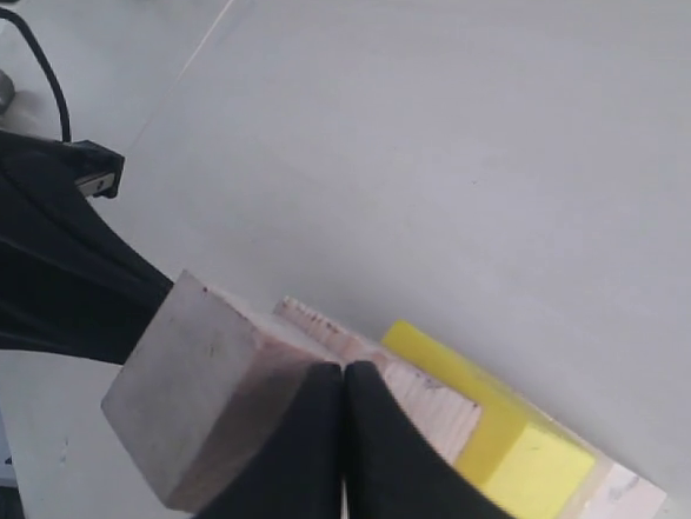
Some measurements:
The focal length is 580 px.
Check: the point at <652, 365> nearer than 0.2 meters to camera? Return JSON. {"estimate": false}
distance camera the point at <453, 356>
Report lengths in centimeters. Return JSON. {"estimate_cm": 19.7}
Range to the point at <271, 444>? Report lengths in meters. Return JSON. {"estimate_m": 0.086}
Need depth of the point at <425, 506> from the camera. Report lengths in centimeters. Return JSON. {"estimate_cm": 7.0}
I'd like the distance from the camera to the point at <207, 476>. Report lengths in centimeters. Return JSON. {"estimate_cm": 11.4}
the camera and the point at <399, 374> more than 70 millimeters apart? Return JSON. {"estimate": true}
